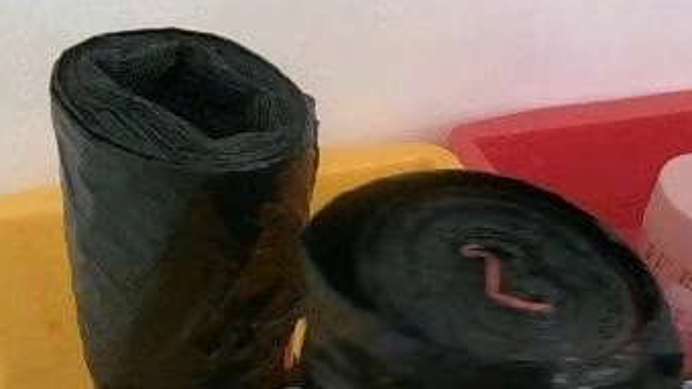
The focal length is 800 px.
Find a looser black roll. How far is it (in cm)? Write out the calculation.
Pixel: (489, 330)
Edges: (307, 351), (668, 318)
Span in the image = √((668 − 307)² + (351 − 318)²) = 363 px
True span ≈ 6.2 cm
Distance from the camera = focal length × true span ÷ span in the image = 800 × 6.2 ÷ 363 = 13.7 cm
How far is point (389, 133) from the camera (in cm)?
31.5
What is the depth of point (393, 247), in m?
0.139
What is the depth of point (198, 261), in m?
0.144
